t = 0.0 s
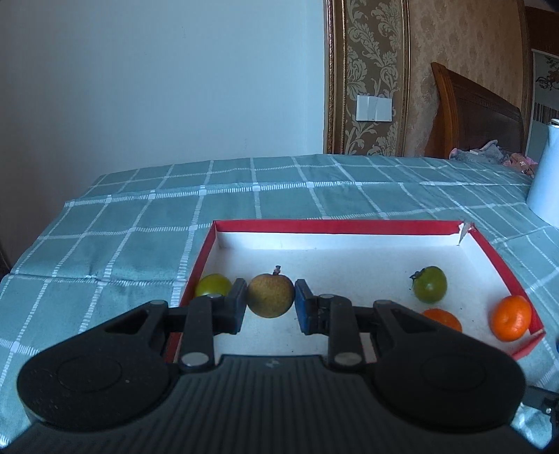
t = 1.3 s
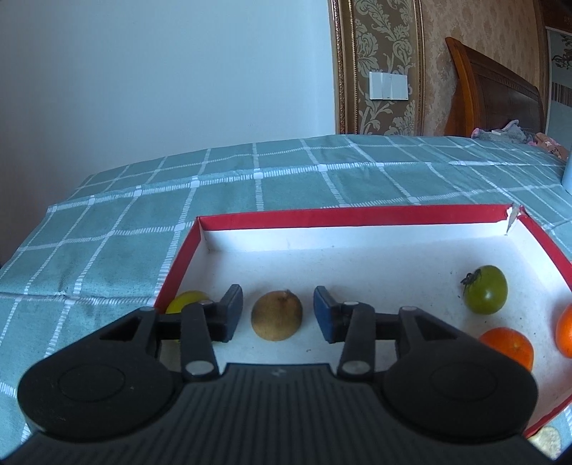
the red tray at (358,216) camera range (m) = 0.21
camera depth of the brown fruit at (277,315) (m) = 0.14
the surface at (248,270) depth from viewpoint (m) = 0.20
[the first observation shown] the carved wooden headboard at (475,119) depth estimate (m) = 1.01
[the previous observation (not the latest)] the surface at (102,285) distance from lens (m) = 0.23
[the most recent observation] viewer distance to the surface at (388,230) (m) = 0.21
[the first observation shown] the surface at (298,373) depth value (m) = 0.06
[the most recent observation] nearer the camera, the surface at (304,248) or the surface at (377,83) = surface at (304,248)
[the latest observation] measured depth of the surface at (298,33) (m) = 0.61
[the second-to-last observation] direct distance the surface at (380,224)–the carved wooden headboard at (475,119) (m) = 1.36
